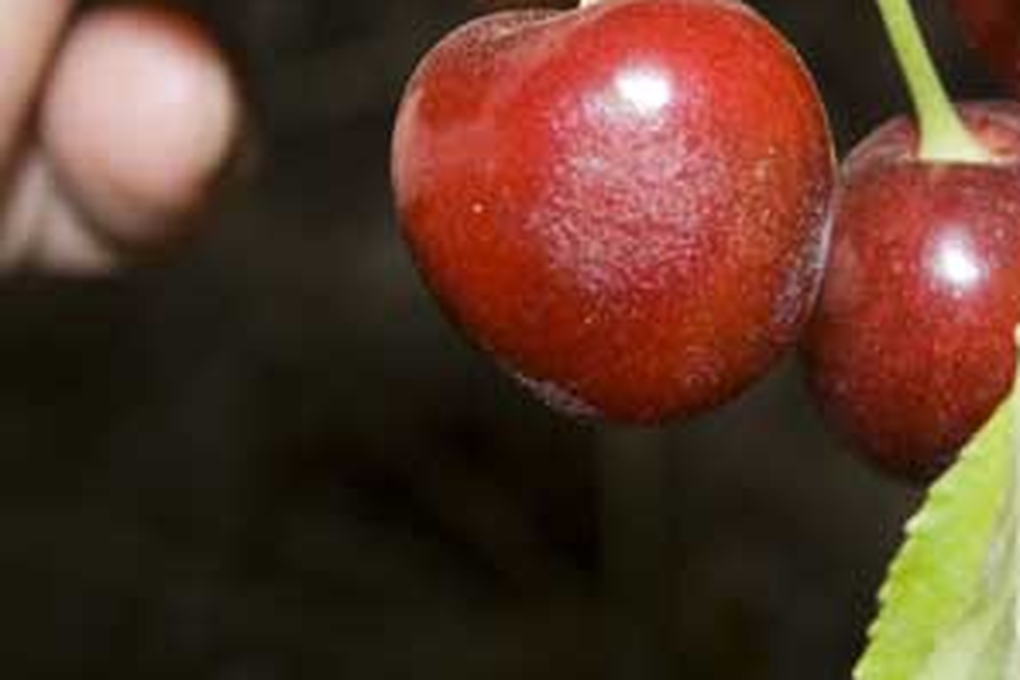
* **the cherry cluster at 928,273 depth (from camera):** 21.4 cm
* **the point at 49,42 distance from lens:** 30.0 cm
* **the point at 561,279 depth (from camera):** 20.1 cm
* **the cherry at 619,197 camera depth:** 20.0 cm
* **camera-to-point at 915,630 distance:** 19.1 cm
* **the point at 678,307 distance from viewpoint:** 20.2 cm
